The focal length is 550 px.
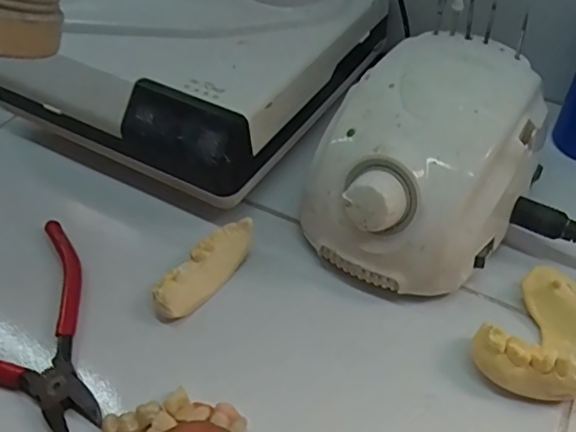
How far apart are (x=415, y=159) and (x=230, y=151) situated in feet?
0.32

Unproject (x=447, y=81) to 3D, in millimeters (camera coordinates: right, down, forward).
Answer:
(84, -70, 283)

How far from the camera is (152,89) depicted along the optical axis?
316mm

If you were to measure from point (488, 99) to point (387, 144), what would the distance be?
0.198 feet

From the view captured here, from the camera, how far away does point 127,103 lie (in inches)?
12.72

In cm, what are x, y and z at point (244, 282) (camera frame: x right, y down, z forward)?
(-2.5, 3.9, 32.3)

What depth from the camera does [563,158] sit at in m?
0.35

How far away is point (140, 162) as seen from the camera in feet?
1.08

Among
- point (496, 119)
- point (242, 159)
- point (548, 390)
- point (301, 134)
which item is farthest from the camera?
point (301, 134)

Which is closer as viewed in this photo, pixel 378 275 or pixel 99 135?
pixel 378 275

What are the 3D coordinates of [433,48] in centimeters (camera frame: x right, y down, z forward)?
(8.3, -9.5, 30.8)

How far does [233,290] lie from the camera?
0.32 metres

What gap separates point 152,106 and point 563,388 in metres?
0.25

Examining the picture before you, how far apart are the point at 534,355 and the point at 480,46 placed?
0.564 ft

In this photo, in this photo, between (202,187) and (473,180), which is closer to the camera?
(473,180)

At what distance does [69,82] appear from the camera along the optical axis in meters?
0.33

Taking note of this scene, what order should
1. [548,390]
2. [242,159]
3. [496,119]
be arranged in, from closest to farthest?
[548,390]
[496,119]
[242,159]

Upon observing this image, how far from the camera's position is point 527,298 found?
0.28 meters

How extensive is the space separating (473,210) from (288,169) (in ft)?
0.45

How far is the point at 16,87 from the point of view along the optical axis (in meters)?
0.33

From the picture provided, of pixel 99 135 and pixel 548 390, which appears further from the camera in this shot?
pixel 99 135

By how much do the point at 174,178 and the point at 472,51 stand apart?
7.24 inches

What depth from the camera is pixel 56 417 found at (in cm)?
25.2
